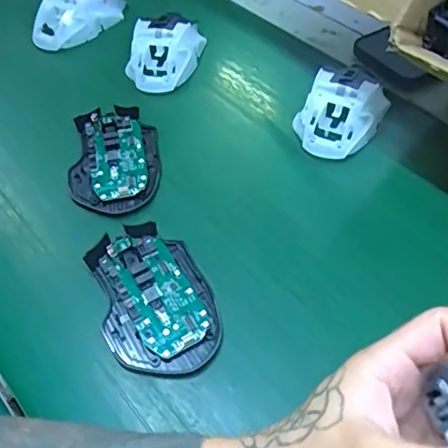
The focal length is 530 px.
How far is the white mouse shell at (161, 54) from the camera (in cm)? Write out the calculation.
Edges: (130, 44), (206, 44)
True span ≈ 7.5 cm
Apparent span = 206 - 130 = 76 px
Depth = focal length × true span / apparent span = 530 × 7.5 / 76 = 52.3 cm
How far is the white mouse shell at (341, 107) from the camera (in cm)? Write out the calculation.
Edges: (362, 71), (318, 157)
True span ≈ 8.3 cm
Apparent span = √((362 - 318)² + (157 - 71)²) = 97 px
Depth = focal length × true span / apparent span = 530 × 8.3 / 97 = 45.4 cm
